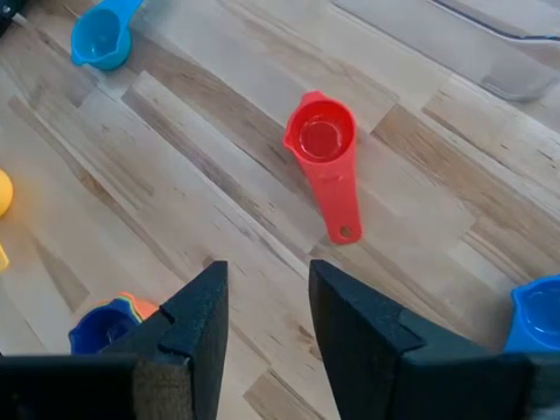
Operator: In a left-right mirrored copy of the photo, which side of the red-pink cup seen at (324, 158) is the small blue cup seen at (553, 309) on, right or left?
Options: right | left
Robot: left
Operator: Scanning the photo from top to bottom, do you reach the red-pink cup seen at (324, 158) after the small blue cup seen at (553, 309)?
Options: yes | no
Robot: no
